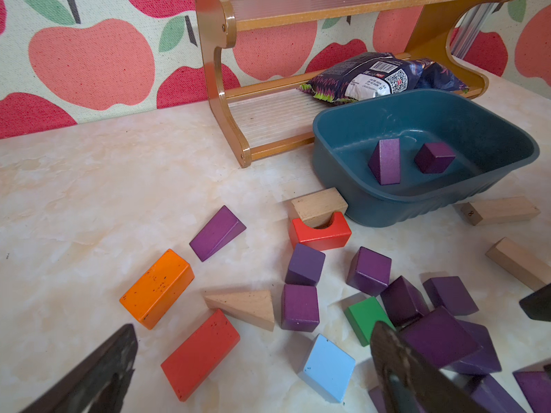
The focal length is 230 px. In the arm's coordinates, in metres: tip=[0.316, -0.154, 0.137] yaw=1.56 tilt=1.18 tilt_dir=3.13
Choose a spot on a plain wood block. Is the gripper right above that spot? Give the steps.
Plain wood block: pixel (249, 306)
Where the gripper would land: (251, 374)
Gap right in the image ≈ -0.002 m
Gap up in the image ≈ 0.042 m
Image right, in the arm's axes = (cos(yaw), sin(yaw)) = (cos(1.56), sin(1.56)) = (0.011, 1.000)
Image up, in the arm's axes = (-sin(yaw), cos(yaw)) = (-1.000, 0.011)
Move = gap right * image right + gap up * image up = -0.002 * (0.011, 1.000) + 0.042 * (-1.000, 0.011) = (-0.042, -0.002) m
Target = tip + move = (0.316, -0.154) + (-0.042, -0.002) = (0.274, -0.156) m
Length of the move = sqrt((-0.042)^2 + (-0.002)^2) = 0.042 m
Lined up (within 0.02 m)? 0.042 >= 0.02, so no
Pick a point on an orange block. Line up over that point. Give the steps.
Orange block: pixel (148, 300)
Where the gripper would land: (251, 374)
Gap right in the image ≈ -0.090 m
Gap up in the image ≈ 0.046 m
Image right, in the arm's axes = (cos(yaw), sin(yaw)) = (cos(1.56), sin(1.56)) = (0.011, 1.000)
Image up, in the arm's axes = (-sin(yaw), cos(yaw)) = (-1.000, 0.011)
Move = gap right * image right + gap up * image up = -0.090 * (0.011, 1.000) + 0.046 * (-1.000, 0.011) = (-0.047, -0.089) m
Target = tip + move = (0.316, -0.154) + (-0.047, -0.089) = (0.269, -0.243) m
Length of the move = sqrt((-0.047)^2 + (-0.089)^2) = 0.101 m
Lined up to begin with (within 0.02 m)? 0.101 >= 0.02, so no
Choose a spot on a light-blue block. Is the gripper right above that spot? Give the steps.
Light-blue block: pixel (327, 370)
Where the gripper would land: (251, 374)
Gap right in the image ≈ 0.055 m
Gap up in the image ≈ -0.001 m
Image right, in the arm's axes = (cos(yaw), sin(yaw)) = (cos(1.56), sin(1.56)) = (0.011, 1.000)
Image up, in the arm's axes = (-sin(yaw), cos(yaw)) = (-1.000, 0.011)
Move = gap right * image right + gap up * image up = 0.055 * (0.011, 1.000) + (-0.001) * (-1.000, 0.011) = (0.002, 0.055) m
Target = tip + move = (0.316, -0.154) + (0.002, 0.055) = (0.318, -0.099) m
Length of the move = sqrt(0.002^2 + 0.055^2) = 0.055 m
Lined up (within 0.02 m)? 0.055 >= 0.02, so no
